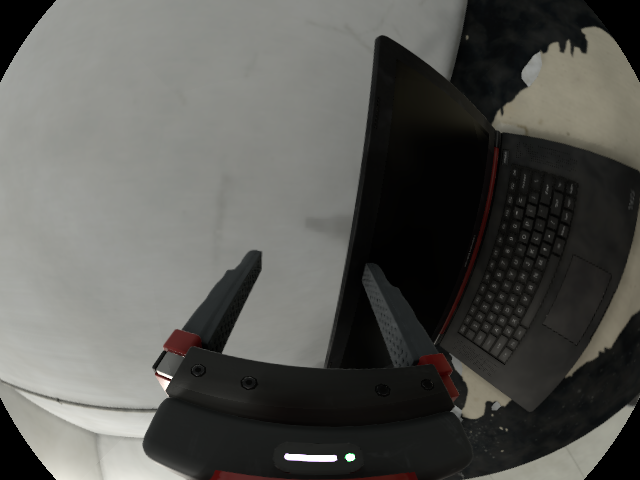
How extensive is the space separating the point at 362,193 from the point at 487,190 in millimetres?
240

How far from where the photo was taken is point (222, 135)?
21.1 centimetres

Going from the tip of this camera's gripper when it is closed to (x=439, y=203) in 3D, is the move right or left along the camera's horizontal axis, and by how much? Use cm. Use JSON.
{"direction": "right", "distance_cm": 12.4}

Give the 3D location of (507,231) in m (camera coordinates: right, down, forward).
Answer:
(0.273, -0.012, 0.229)

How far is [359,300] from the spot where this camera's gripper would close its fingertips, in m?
0.05

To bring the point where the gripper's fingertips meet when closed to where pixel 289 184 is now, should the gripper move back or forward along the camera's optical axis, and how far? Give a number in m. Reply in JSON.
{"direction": "forward", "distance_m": 0.122}

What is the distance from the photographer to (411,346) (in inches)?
3.15

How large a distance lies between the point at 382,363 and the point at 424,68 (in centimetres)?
34.4

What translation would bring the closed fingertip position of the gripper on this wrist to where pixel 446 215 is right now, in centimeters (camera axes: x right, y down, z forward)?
(14.1, -4.7, 3.5)

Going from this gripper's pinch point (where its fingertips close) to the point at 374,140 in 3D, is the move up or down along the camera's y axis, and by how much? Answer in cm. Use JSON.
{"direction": "up", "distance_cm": 8.9}

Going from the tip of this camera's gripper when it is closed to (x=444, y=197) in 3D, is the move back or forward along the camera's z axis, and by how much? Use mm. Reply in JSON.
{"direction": "forward", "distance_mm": 23}

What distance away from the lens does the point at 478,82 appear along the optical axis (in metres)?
0.23

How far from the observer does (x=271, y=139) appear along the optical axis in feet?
0.79

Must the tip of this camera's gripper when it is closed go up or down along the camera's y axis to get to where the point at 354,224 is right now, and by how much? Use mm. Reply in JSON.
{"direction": "up", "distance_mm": 32}

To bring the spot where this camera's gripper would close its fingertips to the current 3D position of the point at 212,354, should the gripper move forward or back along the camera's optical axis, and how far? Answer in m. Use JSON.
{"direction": "back", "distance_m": 0.114}

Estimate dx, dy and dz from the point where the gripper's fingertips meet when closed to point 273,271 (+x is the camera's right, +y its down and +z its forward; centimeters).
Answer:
(-7.7, 3.5, 20.5)

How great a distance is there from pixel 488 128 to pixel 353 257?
26.6 centimetres

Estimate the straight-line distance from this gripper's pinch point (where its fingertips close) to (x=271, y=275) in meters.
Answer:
0.23

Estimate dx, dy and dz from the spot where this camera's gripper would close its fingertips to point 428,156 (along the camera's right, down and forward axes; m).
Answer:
(0.100, -0.094, -0.006)

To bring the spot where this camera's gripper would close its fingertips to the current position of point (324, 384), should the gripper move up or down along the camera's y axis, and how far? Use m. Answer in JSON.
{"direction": "down", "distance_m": 0.019}
